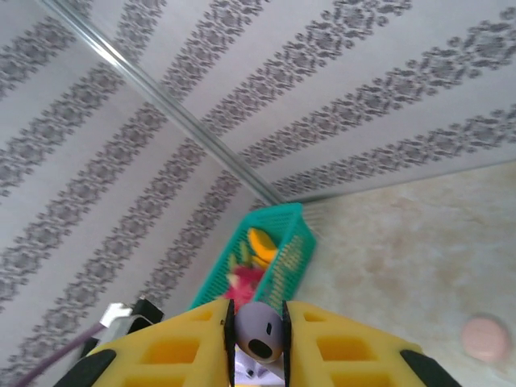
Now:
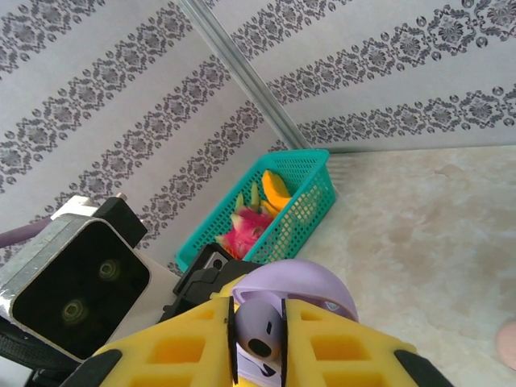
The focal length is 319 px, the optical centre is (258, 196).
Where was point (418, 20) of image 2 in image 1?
[347, 95]
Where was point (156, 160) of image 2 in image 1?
[151, 238]
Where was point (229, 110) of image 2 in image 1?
[209, 182]
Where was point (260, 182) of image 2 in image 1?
[247, 240]
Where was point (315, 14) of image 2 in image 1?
[268, 98]
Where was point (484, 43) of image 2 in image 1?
[399, 107]
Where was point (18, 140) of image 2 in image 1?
[27, 243]
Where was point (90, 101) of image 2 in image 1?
[88, 197]
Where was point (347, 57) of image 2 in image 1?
[301, 126]
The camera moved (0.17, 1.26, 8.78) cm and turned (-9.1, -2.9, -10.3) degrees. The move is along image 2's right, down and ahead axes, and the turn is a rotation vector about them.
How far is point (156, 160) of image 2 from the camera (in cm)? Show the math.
Match in image 1: (151, 238)
Lens distortion: small
Corrected for the turn = (151, 238) rotated by (9.1, 2.9, 10.3) degrees = (168, 169)
Shift in x = 168 - 156 = 12 px
Pixels from centre = 168 - 258 = -90 px
Depth = (focal length · move right - pixels from centre · move ahead) / shift = (319 · 0.17 - (-90) · 8.78) / 12 = (54.23 - (-790.2)) / 12 = 844.43 / 12 = 70.4 cm
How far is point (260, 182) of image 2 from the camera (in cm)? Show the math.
Match in image 1: (247, 240)
Lens distortion: small
Corrected for the turn = (247, 240) rotated by (9.1, 2.9, 10.3) degrees = (260, 188)
Shift in y = 188 - 182 = 6 px, too small to triangulate
Estimated depth ≈ 80.1 cm
